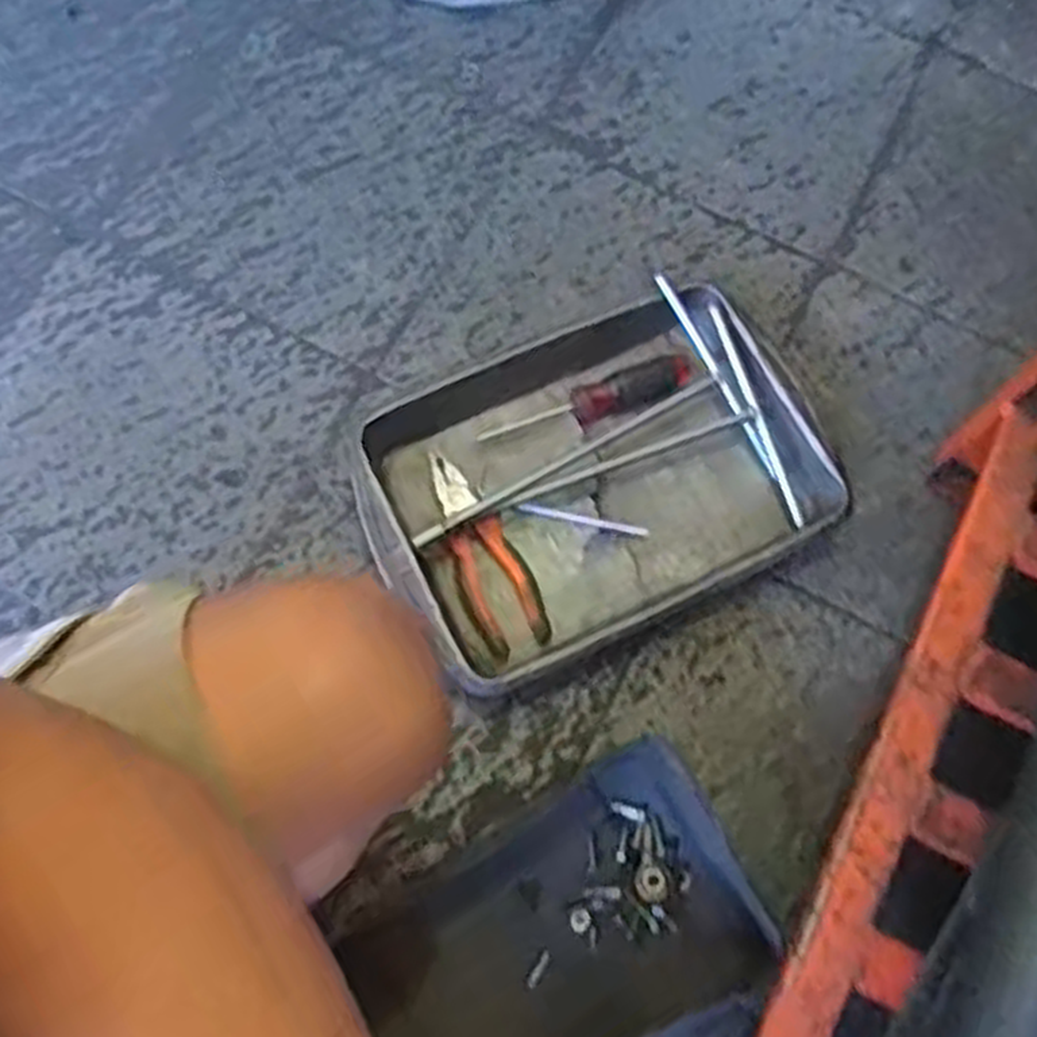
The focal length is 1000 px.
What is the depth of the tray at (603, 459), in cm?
80.0
